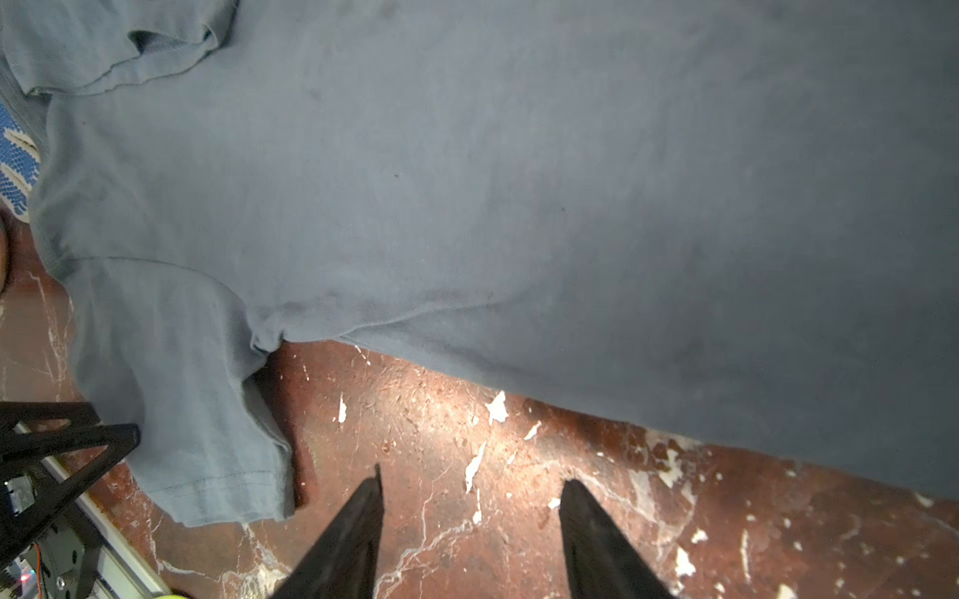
[INFO] tool tip to the grey cloth at 624,208 along axis: 6.1 cm.
[INFO] gripper-frame in-plane TCP move to the grey cloth at 624,208: Right: 5.9 cm and up: 6.0 cm.
